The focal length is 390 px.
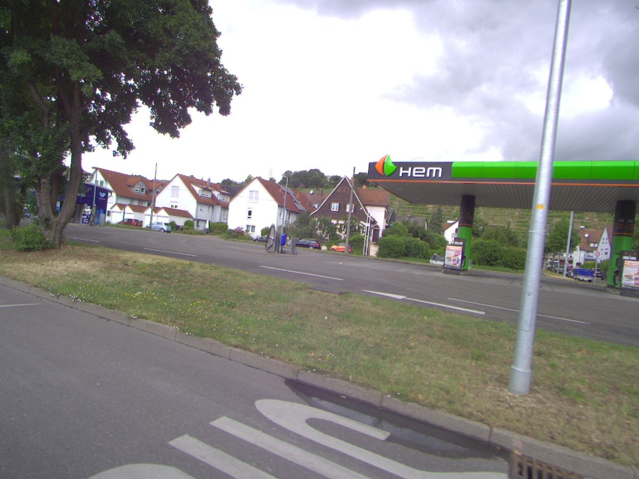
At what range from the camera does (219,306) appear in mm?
7027

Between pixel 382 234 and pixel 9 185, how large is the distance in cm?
5343

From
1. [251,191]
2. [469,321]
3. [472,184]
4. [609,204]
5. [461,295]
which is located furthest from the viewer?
[251,191]

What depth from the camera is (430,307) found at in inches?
351

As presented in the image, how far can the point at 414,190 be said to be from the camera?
24.1 metres

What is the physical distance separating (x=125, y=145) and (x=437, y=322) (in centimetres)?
1260

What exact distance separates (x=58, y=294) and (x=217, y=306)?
2.84 meters

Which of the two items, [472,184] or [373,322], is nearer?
[373,322]

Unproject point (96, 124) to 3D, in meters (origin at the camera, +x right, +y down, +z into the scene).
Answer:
(-6.84, -3.40, 11.83)

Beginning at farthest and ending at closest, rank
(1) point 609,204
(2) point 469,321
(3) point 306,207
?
(3) point 306,207 > (1) point 609,204 > (2) point 469,321

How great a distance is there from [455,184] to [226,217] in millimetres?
60909

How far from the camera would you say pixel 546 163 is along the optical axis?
4349 mm

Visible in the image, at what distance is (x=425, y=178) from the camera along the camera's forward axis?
2087 centimetres

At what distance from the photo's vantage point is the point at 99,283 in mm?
8018

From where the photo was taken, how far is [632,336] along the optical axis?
8105mm

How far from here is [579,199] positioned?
21.9 meters

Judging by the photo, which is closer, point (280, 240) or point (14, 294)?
point (14, 294)

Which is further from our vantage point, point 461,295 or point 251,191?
point 251,191

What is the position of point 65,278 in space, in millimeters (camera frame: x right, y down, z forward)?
(-5431, 811, 8136)

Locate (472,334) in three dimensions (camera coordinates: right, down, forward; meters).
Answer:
(2.39, 1.44, 6.27)

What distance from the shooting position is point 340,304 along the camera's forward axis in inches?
297

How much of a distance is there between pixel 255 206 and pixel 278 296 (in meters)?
57.2

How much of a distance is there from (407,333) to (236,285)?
13.0 ft
